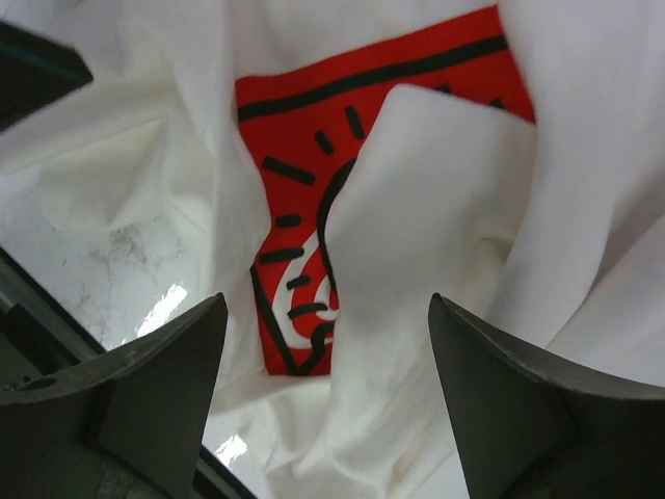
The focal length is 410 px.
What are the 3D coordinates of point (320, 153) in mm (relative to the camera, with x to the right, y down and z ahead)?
(-5, -44, 184)

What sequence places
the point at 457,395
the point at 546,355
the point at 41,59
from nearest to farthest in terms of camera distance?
the point at 546,355 < the point at 457,395 < the point at 41,59

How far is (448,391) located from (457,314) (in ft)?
0.083

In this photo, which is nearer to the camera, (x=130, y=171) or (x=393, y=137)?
(x=393, y=137)

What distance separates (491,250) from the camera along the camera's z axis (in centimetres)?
17.1

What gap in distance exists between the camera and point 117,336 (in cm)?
25.6

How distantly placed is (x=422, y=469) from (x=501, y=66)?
17.3cm

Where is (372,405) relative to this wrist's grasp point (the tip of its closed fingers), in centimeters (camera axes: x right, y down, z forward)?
(2.1, 5.1, 3.8)

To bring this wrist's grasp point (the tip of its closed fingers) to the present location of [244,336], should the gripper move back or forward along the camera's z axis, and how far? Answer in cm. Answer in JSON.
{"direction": "forward", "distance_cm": 4.9}

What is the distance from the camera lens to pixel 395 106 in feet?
0.530

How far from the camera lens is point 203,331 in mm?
124

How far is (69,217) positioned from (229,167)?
14.6 cm

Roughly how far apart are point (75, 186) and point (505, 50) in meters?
0.233

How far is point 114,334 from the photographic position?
0.256m

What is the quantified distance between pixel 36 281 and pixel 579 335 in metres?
0.311

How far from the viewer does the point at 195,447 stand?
11.7cm

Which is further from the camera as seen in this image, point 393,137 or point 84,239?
point 84,239

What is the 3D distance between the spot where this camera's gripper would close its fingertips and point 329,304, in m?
0.056

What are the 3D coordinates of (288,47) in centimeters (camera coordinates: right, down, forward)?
(-1.9, -9.4, 18.6)

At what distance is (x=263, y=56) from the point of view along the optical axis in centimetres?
18.9

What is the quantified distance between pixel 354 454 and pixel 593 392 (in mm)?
151

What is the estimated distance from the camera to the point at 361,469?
0.189 m

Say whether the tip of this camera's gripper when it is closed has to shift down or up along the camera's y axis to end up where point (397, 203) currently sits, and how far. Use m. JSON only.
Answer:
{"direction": "up", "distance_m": 0.040}

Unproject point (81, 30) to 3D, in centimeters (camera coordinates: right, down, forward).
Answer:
(-12.8, -11.3, 20.7)

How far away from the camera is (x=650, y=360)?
18.1 cm

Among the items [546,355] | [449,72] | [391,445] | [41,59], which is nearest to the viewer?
[546,355]
